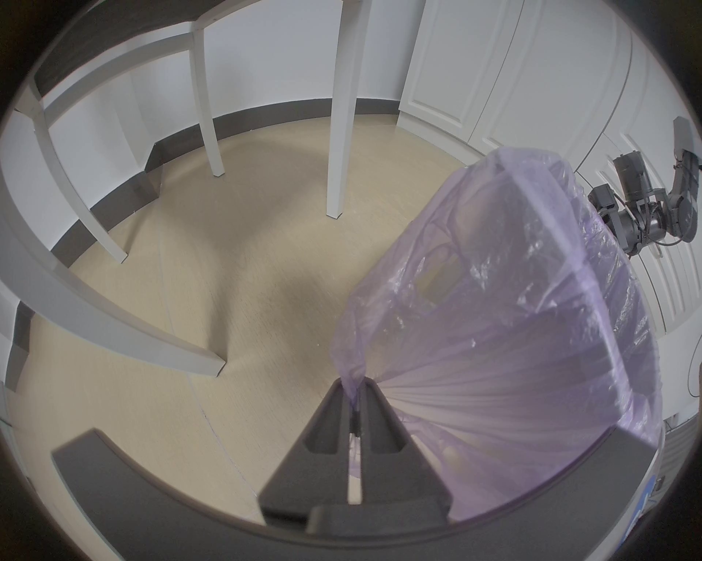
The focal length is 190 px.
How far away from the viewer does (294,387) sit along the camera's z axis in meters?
0.213

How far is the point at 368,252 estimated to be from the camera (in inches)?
13.21

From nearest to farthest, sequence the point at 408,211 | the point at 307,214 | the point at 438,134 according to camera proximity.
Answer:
the point at 307,214, the point at 408,211, the point at 438,134

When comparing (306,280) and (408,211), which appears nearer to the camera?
(306,280)

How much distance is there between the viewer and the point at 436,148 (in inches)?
27.64

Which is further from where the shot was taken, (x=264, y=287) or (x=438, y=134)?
(x=438, y=134)

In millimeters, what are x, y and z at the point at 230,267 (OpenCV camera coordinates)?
(-201, -25, 284)

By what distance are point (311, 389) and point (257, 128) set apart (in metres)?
0.946

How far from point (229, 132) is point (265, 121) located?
0.165m

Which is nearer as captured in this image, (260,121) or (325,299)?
(325,299)

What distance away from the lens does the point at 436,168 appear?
0.579 metres

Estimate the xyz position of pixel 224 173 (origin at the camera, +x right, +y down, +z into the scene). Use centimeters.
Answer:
(-35.2, -30.3, 41.9)

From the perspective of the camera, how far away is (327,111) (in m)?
0.736

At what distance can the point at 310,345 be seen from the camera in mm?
242

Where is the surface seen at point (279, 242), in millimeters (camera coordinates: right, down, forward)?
(-127, -70, 321)

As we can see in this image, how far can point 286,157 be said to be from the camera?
48.4 centimetres

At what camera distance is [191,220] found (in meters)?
0.325

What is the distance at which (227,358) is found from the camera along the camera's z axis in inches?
8.50

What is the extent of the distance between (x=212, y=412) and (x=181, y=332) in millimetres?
125

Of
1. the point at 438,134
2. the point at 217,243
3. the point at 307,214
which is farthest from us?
the point at 438,134

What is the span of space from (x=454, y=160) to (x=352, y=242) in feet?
2.308

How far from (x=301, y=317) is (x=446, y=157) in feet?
2.804

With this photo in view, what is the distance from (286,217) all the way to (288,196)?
2.77 inches
